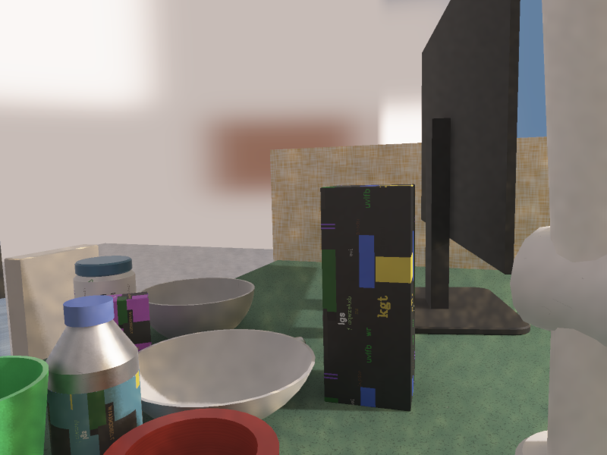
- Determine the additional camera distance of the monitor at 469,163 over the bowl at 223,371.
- approximately 7.6 centimeters
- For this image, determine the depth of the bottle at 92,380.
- approximately 28.6 centimeters
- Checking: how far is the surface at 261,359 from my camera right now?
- approximately 47.1 centimeters
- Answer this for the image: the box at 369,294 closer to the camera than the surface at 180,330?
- yes
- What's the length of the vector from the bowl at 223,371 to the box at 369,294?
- approximately 17.7 centimeters
